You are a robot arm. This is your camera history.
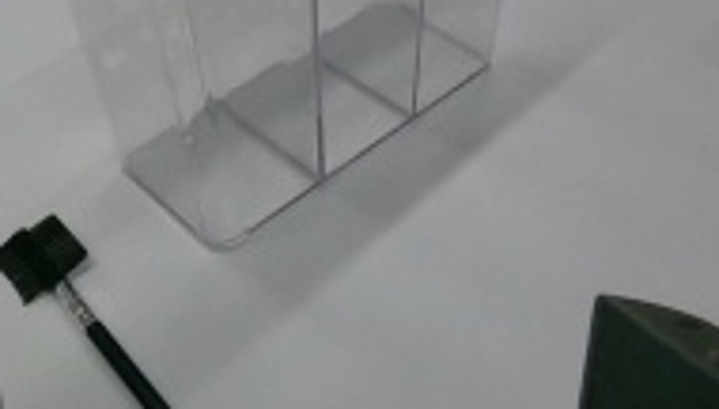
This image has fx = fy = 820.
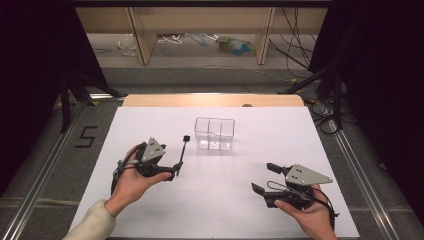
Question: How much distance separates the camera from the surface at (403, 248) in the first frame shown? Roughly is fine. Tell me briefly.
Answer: 24cm from the camera.

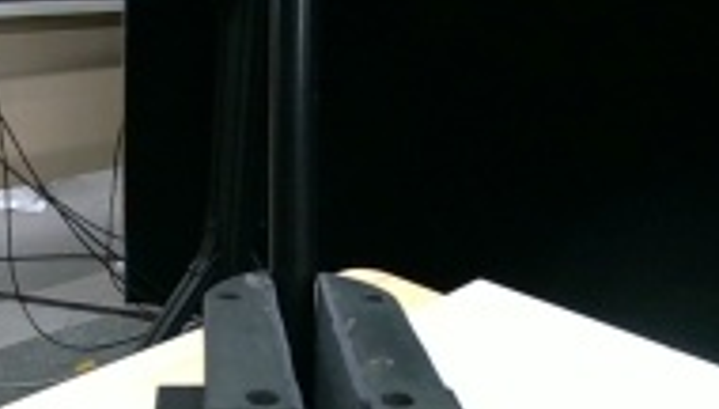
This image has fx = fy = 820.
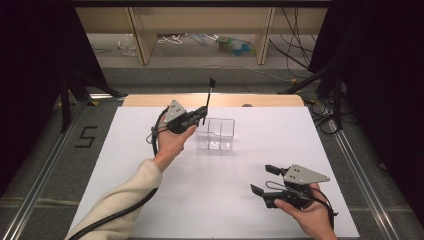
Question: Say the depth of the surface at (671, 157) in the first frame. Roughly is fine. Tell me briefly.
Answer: 26cm from the camera.

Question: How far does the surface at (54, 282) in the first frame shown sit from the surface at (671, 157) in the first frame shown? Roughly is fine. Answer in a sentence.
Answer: It comes to 19cm.

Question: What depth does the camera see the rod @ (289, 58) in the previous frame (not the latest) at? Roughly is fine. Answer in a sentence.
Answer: Its depth is about 11cm.

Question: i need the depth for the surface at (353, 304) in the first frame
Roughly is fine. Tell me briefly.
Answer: Estimated at 23cm.

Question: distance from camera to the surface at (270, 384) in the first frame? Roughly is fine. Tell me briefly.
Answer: Close to 21cm.

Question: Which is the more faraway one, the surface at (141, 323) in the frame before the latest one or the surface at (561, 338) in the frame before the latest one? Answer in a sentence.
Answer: The surface at (141, 323) in the frame before the latest one is deeper.

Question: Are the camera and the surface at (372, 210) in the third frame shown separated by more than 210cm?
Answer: no

